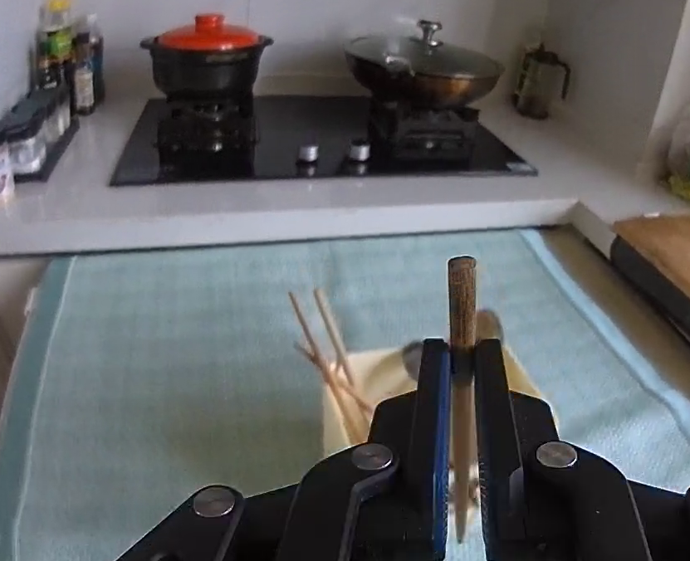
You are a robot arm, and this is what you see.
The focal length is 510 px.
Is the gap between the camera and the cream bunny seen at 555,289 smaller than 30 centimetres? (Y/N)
I don't see any cream bunny in this image.

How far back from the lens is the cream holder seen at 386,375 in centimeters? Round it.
about 42 centimetres

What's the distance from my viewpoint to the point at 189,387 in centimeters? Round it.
about 53 centimetres

